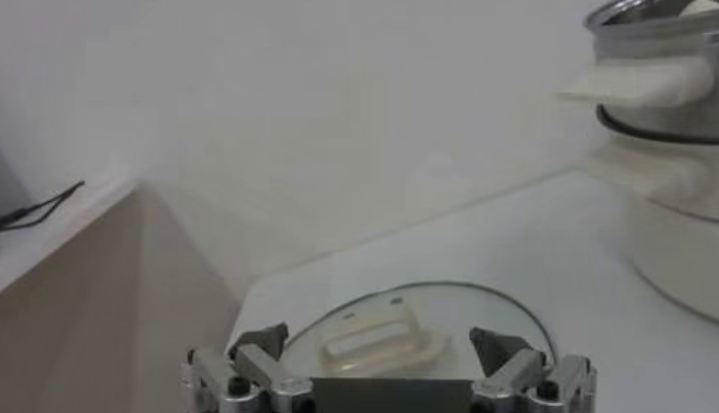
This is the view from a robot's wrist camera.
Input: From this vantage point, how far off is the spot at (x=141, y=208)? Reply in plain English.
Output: The depth of the spot at (x=141, y=208) is 66.2 cm.
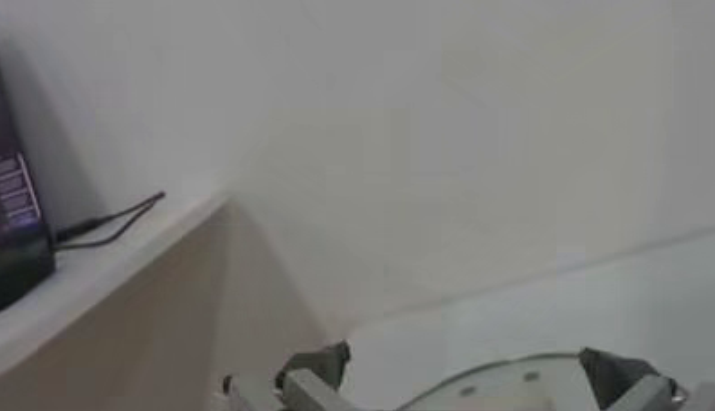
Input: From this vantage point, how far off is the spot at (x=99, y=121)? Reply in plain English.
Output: The depth of the spot at (x=99, y=121) is 71.3 cm.
